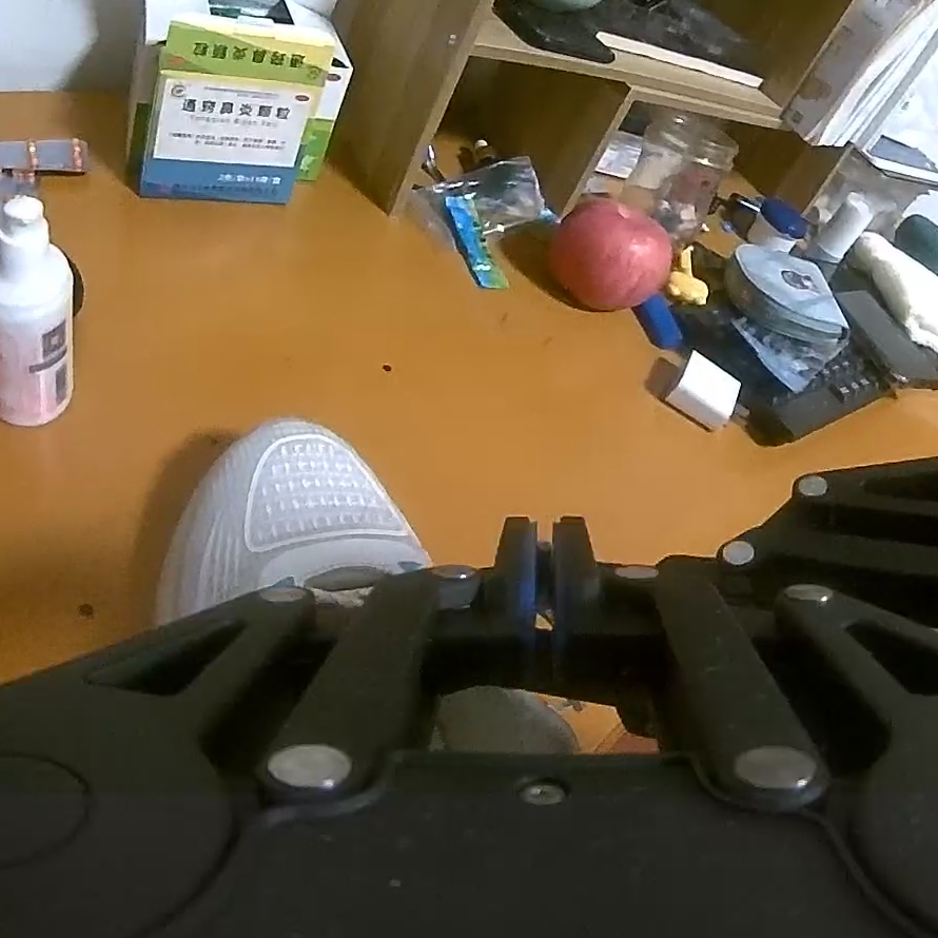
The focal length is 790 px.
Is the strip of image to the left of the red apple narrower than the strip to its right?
no
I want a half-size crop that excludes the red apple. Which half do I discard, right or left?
right
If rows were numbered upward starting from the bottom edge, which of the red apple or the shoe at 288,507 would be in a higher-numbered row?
the red apple
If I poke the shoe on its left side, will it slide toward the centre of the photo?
yes
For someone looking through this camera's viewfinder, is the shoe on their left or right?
left
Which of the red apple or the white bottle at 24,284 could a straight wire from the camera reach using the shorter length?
the white bottle
